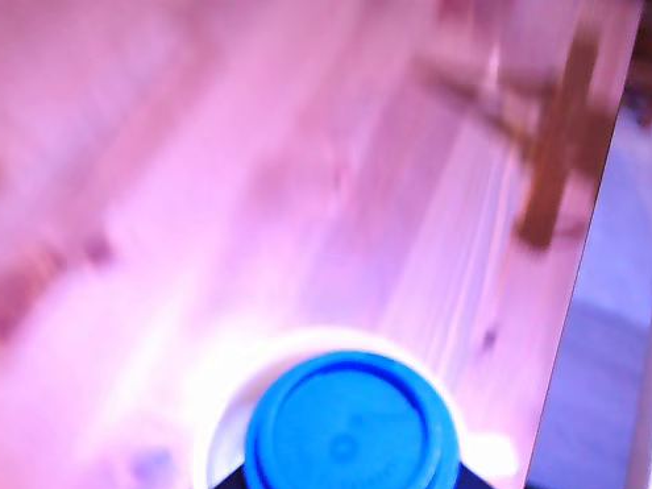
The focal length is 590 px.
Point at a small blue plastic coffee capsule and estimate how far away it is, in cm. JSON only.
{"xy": [353, 460], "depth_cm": 8.8}
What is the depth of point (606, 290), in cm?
125.3
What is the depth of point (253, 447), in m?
0.095
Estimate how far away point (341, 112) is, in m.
0.338
